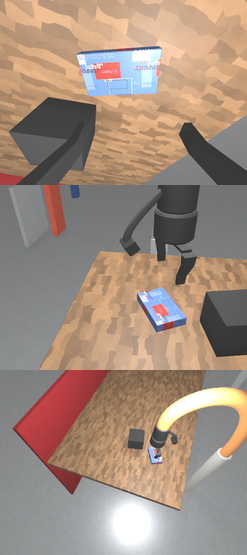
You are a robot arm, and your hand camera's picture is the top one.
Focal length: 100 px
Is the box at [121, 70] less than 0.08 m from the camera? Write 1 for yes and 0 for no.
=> 0
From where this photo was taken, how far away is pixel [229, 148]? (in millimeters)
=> approx. 1320 mm
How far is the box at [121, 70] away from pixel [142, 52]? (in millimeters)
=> approx. 38 mm
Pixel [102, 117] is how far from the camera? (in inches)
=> approx. 9.2 in
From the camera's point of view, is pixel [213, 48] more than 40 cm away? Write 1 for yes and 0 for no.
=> 0
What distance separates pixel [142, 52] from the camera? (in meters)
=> approx. 0.135 m
